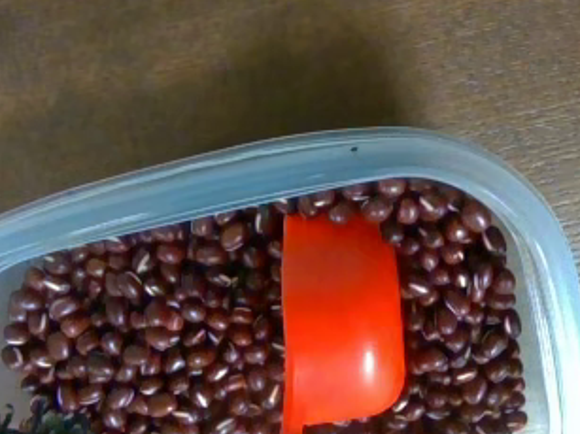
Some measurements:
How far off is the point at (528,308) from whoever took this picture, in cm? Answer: Maybe 14.9cm.
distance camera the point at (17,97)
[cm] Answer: Estimated at 21.5cm.
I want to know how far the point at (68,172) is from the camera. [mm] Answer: The point at (68,172) sits about 217mm away.
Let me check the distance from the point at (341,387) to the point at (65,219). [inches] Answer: Estimated: 2.8in.
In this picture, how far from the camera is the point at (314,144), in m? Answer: The point at (314,144) sits about 0.134m away.
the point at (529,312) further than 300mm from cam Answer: no
